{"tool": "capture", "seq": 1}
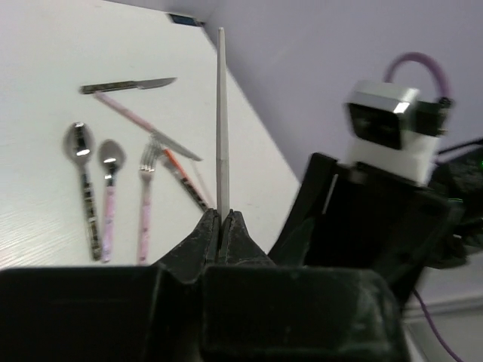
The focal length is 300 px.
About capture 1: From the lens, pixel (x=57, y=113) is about 0.469 meters away.
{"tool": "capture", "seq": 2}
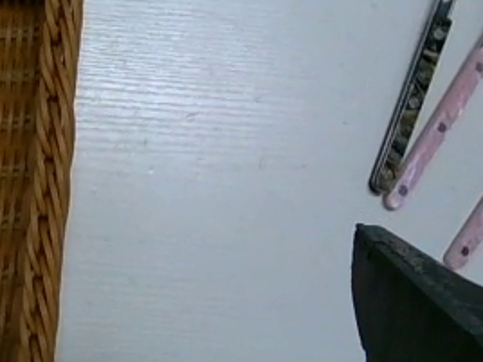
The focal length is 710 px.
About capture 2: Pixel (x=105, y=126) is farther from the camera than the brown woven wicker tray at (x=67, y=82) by 0.068 meters.
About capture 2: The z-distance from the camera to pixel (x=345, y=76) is 0.427 meters.
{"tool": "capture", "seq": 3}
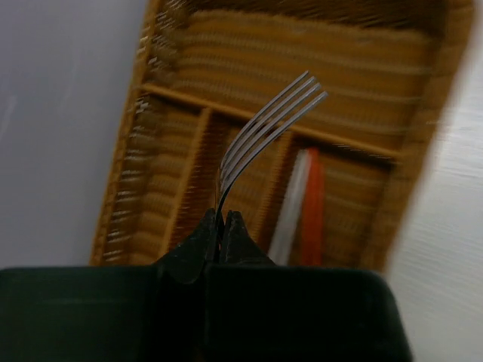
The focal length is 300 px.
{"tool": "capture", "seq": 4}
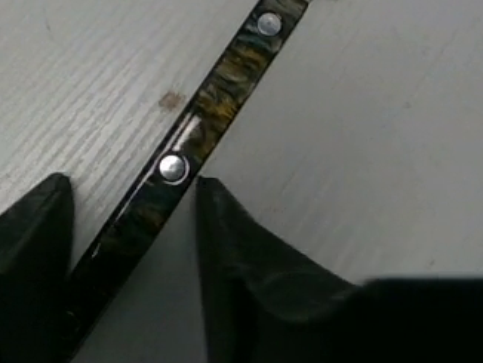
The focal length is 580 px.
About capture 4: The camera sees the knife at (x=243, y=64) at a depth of 0.150 meters.
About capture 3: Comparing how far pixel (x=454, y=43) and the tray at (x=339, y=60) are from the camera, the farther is the tray at (x=339, y=60).
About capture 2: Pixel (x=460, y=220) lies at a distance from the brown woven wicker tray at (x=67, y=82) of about 0.260 meters.
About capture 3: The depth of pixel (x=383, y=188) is 0.260 meters.
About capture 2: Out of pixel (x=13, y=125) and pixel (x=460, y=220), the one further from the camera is pixel (x=460, y=220).
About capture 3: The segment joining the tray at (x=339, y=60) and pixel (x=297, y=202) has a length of 0.139 meters.
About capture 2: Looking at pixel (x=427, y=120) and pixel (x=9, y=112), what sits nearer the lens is pixel (x=9, y=112).
